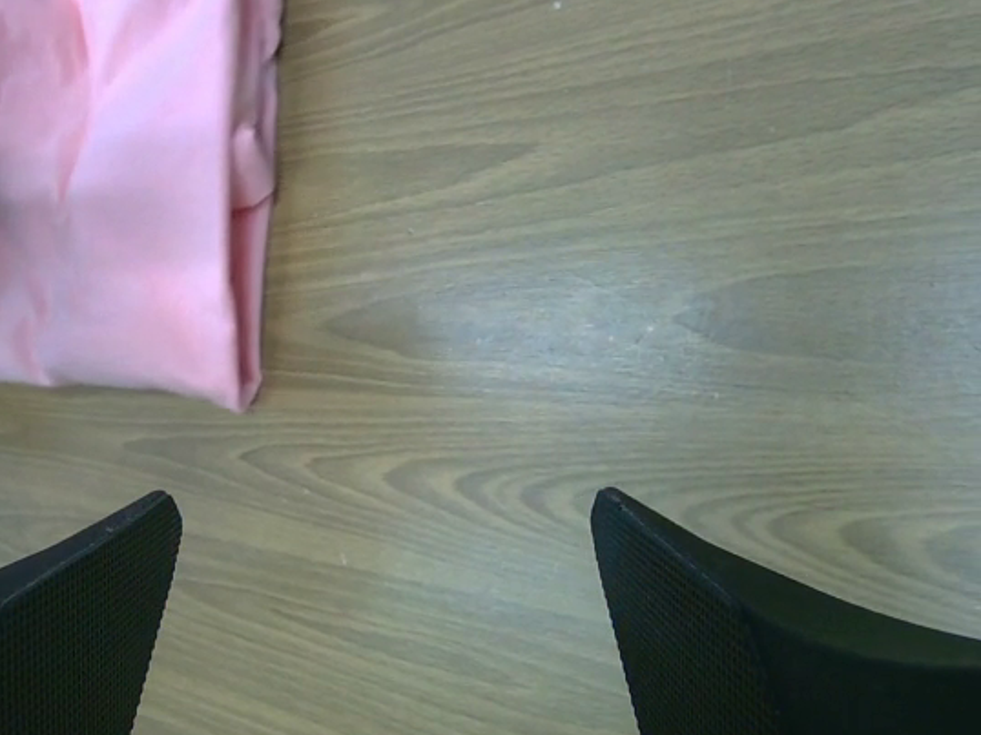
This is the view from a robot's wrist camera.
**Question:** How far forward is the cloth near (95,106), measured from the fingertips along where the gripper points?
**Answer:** 27.2 centimeters.

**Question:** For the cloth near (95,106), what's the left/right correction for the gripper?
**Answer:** Left by 15.2 centimeters.

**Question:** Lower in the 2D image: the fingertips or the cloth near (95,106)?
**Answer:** The fingertips.

